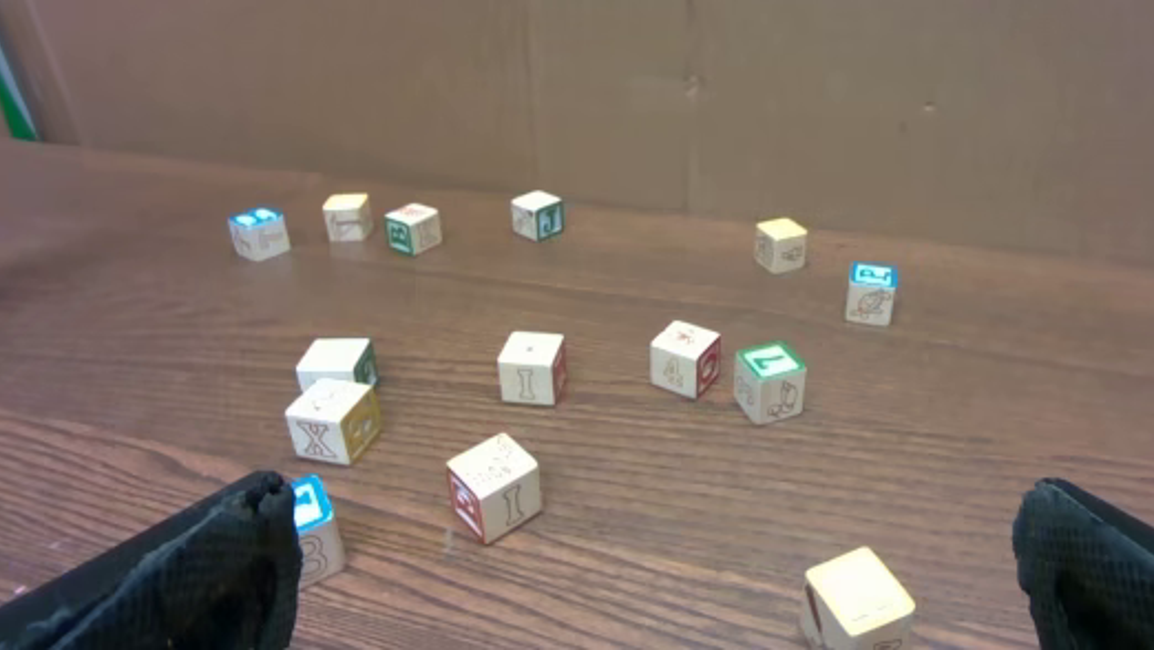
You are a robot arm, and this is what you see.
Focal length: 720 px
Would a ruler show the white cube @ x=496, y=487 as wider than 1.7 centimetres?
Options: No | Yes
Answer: Yes
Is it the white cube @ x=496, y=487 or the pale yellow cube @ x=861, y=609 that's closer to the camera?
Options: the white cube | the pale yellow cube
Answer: the pale yellow cube
